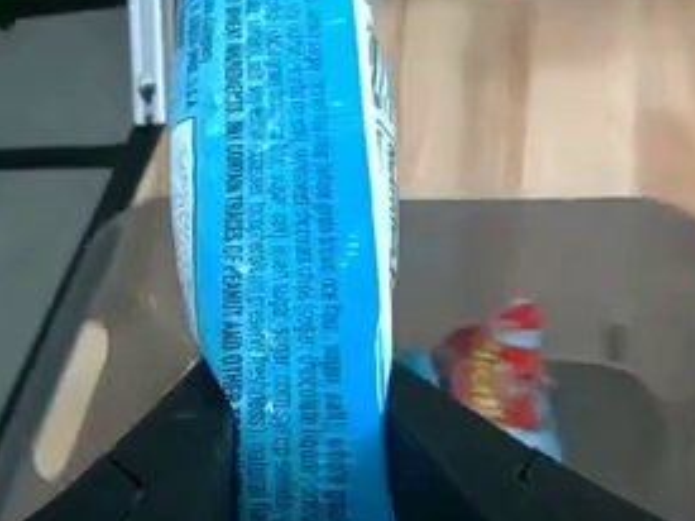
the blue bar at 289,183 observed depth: 3.6 inches.
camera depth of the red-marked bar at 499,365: 10.9 inches.
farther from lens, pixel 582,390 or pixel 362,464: Pixel 582,390.
